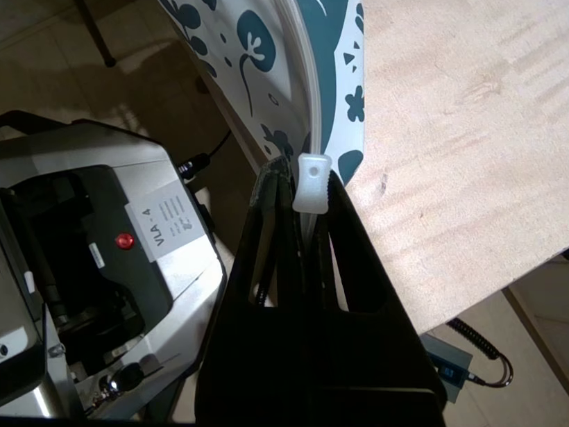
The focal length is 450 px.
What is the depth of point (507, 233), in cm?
21.3
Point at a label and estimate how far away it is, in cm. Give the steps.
Pixel: (162, 212)
Edge pixels: (136, 234), (193, 205)
Apparent span = sqrt((193 - 136)^2 + (234 - 205)^2) = 64 px
Actual span ≈ 10.1 cm
Depth = focal length * actual span / apparent span = 450 * 10.1 / 64 = 71.0 cm
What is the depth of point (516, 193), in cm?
21.6
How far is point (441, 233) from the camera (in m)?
0.212
